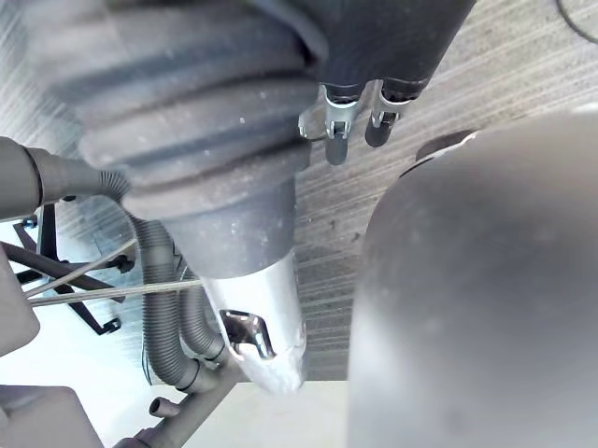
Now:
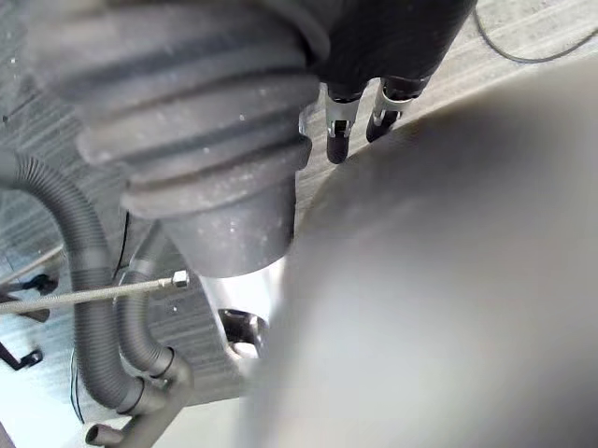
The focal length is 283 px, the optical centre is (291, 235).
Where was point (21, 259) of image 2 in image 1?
[106, 241]
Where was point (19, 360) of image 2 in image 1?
[102, 326]
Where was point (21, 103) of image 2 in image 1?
hidden
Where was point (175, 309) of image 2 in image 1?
hidden
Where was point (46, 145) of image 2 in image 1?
hidden
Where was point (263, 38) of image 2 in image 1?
on the gripper
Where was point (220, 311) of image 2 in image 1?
on the gripper
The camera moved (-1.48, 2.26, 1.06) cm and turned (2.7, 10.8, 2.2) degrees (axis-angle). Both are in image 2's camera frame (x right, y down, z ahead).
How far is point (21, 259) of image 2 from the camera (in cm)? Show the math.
In image 1: (106, 241)
Lens distortion: small
Without the rotation = (106, 241) rotated by (-2.7, -10.8, -2.2) degrees = (18, 266)
Shift in y = 266 − 259 = 7 px, too small to triangulate
Estimated depth ≈ 90.3 cm
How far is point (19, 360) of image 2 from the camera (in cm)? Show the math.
In image 1: (102, 326)
Lens distortion: small
Without the rotation = (102, 326) rotated by (-2.7, -10.8, -2.2) degrees = (13, 367)
Shift in y = 367 − 360 = 7 px, too small to triangulate
Estimated depth ≈ 96.3 cm
